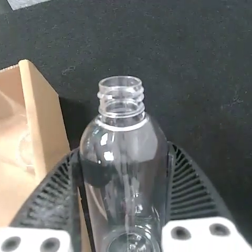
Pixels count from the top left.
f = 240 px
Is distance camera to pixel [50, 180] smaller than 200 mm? yes
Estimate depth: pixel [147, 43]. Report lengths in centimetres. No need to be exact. Around 23 cm.
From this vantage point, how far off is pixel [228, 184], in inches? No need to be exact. Approximately 7 in.
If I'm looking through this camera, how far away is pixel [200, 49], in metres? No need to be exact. I'd estimate 0.22 m.
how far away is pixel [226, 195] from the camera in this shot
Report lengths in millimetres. Estimated at 164 mm.
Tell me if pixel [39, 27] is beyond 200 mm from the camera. yes
